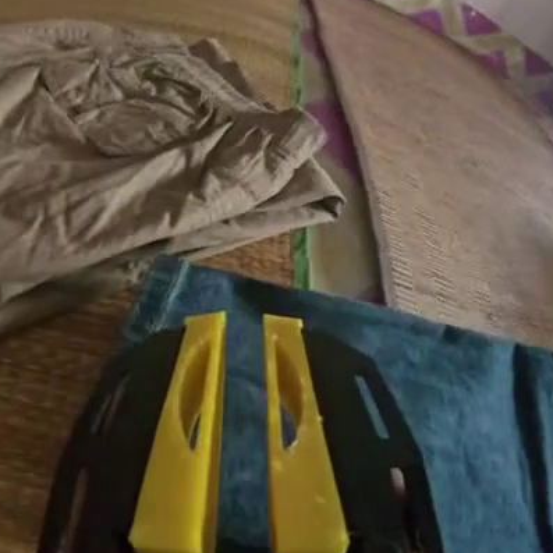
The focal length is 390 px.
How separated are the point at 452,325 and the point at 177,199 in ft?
1.033

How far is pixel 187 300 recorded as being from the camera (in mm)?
291

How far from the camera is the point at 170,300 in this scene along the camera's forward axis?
0.280m

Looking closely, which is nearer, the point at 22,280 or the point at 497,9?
the point at 22,280

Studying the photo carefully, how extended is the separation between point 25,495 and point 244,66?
64.1cm

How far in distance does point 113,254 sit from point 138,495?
9.39 inches

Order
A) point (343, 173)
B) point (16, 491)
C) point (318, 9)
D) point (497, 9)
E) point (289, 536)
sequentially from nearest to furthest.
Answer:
point (289, 536) < point (16, 491) < point (343, 173) < point (318, 9) < point (497, 9)

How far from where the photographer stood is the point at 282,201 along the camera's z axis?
0.394 meters

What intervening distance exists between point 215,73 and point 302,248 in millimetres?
264

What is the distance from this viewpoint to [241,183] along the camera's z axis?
35.6 cm

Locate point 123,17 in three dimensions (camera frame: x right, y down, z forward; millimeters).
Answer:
(-262, -466, 588)

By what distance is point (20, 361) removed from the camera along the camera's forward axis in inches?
9.49

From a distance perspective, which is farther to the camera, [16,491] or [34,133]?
[34,133]

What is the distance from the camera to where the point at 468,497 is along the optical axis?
304mm

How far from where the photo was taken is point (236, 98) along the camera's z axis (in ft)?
1.475

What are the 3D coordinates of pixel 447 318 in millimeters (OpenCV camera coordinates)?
(206, 47, 448)

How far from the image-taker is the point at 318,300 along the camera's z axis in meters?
0.349

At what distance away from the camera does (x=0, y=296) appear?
227 millimetres

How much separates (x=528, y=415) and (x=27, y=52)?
2.397 ft

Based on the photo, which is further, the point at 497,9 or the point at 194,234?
the point at 497,9

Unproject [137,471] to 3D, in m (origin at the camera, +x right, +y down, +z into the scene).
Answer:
(-0.028, 0.038, 0.069)

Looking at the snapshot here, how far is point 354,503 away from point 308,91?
2.353ft

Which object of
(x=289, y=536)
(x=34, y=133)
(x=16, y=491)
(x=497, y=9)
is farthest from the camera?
(x=497, y=9)
